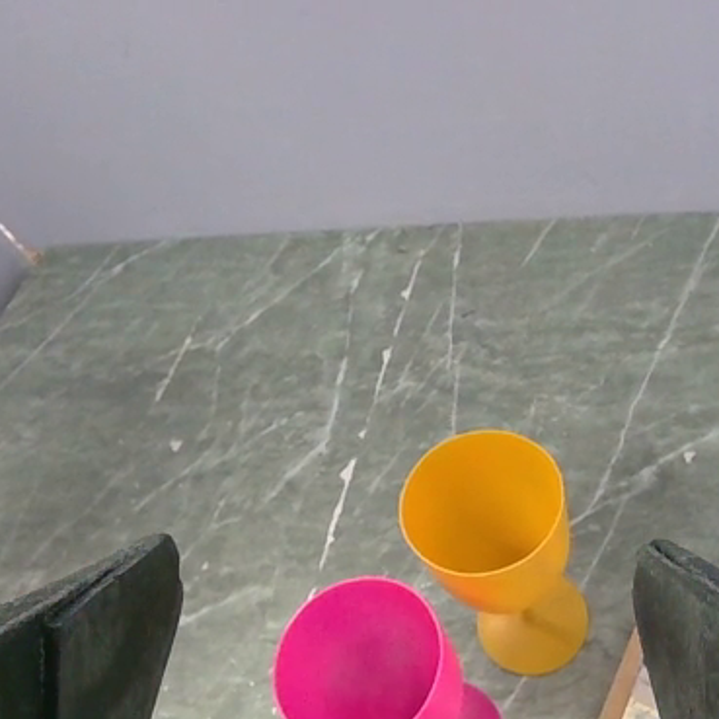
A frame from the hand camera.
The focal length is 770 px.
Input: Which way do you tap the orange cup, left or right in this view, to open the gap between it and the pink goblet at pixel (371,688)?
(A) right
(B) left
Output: A
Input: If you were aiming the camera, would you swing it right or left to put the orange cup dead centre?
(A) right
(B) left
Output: A
